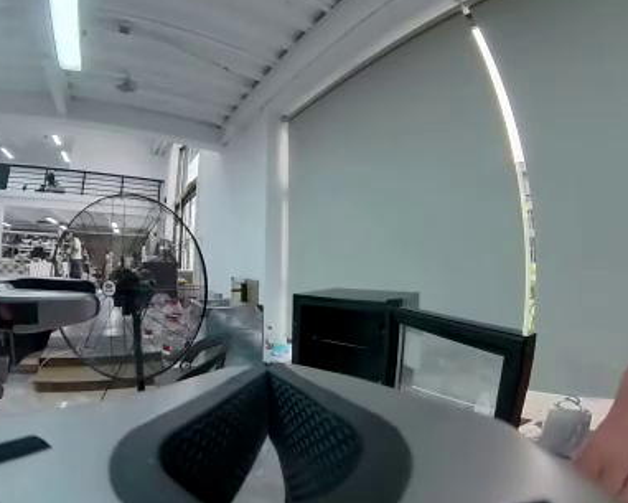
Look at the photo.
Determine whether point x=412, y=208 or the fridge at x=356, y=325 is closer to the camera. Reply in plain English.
Should be the fridge at x=356, y=325.
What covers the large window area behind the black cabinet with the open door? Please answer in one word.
Blinds
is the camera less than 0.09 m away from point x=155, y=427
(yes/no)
Yes.
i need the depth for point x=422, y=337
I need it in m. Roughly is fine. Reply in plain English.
0.6 m or so.
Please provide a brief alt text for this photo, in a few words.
Wrist-camera view of a bright indoor workspace
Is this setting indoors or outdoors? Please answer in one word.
Indoors
